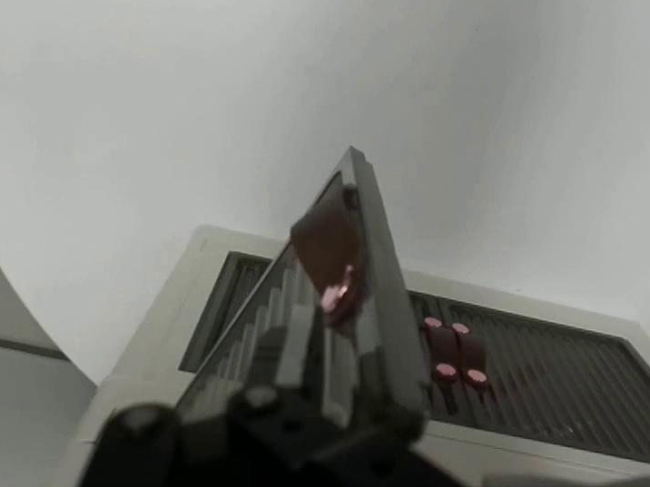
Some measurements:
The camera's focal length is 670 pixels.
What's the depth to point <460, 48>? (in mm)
Roughly 589 millimetres from the viewpoint.
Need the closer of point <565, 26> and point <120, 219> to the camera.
Should be point <565, 26>.
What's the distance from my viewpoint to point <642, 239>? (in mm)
639 millimetres, roughly.
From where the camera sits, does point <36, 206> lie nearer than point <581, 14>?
Nope
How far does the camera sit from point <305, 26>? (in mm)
The depth is 592 millimetres.
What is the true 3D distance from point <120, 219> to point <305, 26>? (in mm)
Looks like 257 millimetres.
